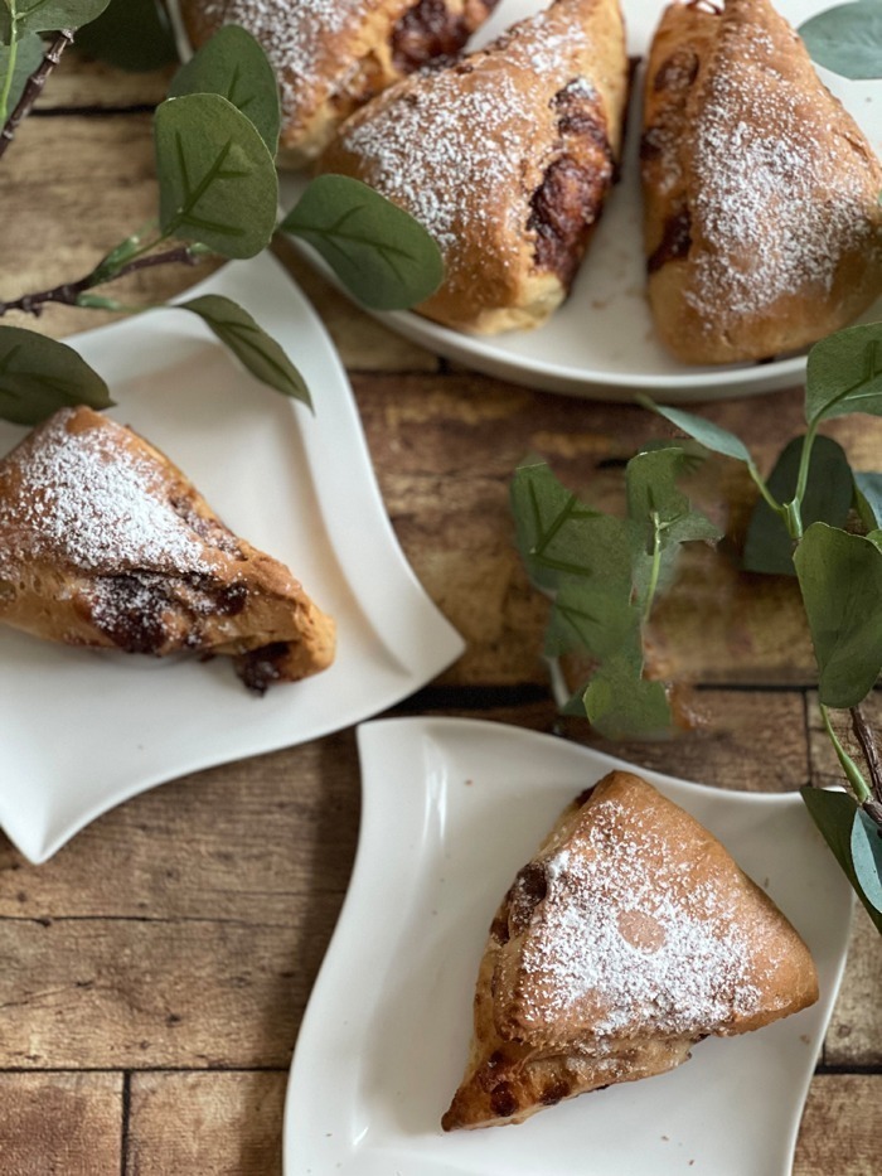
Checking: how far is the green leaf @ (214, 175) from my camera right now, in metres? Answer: 0.610 metres
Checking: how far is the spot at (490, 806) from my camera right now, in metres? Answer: 0.672 metres
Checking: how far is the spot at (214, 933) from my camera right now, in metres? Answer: 0.674 metres
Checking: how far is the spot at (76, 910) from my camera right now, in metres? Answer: 0.674 metres
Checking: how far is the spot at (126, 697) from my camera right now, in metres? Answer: 0.674 metres
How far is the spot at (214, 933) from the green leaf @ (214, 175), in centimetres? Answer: 27.1 centimetres
